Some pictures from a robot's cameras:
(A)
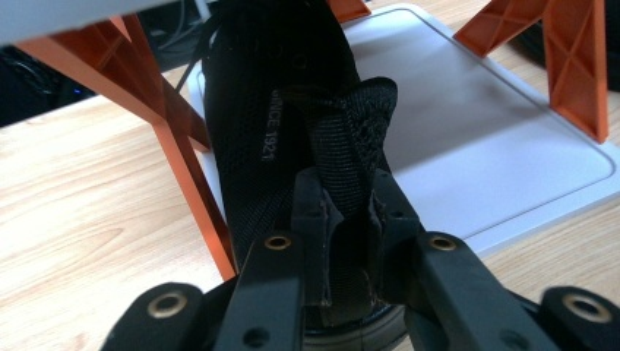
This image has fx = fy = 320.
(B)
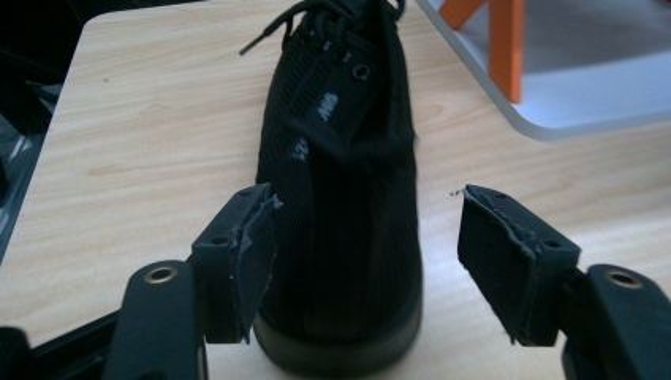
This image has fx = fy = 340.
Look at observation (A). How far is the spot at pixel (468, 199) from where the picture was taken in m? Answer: 0.234
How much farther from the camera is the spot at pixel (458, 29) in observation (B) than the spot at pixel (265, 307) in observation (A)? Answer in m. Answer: 0.361
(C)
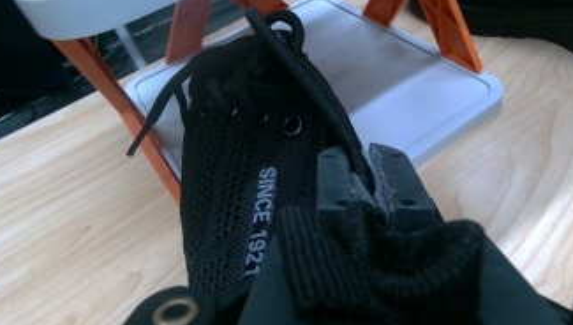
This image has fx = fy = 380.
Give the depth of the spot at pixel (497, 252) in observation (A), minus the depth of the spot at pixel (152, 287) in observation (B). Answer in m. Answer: 0.153
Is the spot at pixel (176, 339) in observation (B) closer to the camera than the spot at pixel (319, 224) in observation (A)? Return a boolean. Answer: true
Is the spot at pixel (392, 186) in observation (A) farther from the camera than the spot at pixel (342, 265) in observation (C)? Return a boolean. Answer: true
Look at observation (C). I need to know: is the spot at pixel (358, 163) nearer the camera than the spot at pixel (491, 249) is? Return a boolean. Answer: false
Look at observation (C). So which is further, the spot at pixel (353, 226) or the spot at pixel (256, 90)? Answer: spot at pixel (256, 90)
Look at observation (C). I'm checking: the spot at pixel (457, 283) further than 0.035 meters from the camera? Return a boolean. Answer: true
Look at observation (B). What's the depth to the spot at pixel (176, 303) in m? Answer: 0.060
